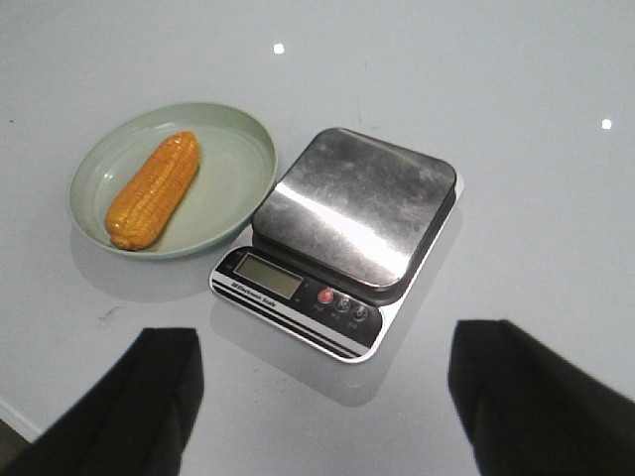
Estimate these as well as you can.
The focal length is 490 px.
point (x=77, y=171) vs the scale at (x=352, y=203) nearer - the scale at (x=352, y=203)
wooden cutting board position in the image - wooden cutting board not found
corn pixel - (x=154, y=189)
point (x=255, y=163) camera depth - 48.6 centimetres
